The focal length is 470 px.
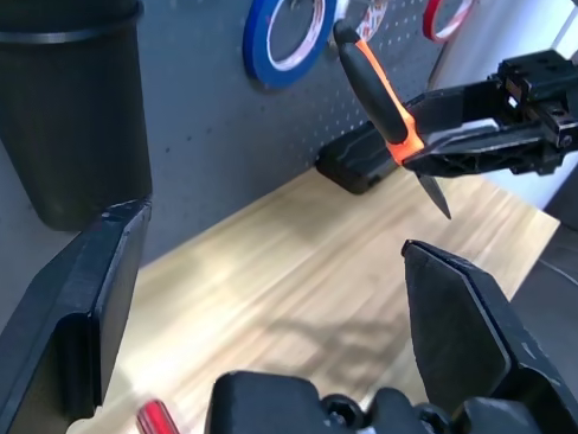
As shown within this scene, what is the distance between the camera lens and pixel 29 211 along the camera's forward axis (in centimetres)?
30.4

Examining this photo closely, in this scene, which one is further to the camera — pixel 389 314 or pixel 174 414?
pixel 389 314

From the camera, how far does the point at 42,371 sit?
0.07 m

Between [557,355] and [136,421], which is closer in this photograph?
[136,421]

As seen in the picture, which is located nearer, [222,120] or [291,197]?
[222,120]

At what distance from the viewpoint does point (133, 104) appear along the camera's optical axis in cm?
19.5

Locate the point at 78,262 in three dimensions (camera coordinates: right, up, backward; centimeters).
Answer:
(-4.1, -0.9, -8.9)

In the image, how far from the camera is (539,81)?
0.952 ft

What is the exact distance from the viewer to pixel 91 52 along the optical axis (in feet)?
0.54

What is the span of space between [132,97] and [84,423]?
0.933 ft

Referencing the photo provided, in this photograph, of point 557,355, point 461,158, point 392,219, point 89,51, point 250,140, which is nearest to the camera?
point 89,51

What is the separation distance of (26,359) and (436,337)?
84mm

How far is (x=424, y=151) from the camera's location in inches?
11.37

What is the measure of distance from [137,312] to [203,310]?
0.205 ft

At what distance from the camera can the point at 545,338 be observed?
137.8 cm

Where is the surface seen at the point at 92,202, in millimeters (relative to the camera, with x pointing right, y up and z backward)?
(-89, 7, -204)

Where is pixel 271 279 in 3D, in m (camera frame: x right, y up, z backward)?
(-0.020, -0.066, -0.502)

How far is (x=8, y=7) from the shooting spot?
0.14 metres

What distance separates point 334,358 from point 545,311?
4.130ft

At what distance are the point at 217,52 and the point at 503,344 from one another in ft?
1.10

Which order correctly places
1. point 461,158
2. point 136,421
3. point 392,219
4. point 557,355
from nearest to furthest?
1. point 461,158
2. point 136,421
3. point 392,219
4. point 557,355

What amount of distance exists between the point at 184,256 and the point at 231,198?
0.08 m

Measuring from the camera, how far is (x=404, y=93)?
777 millimetres
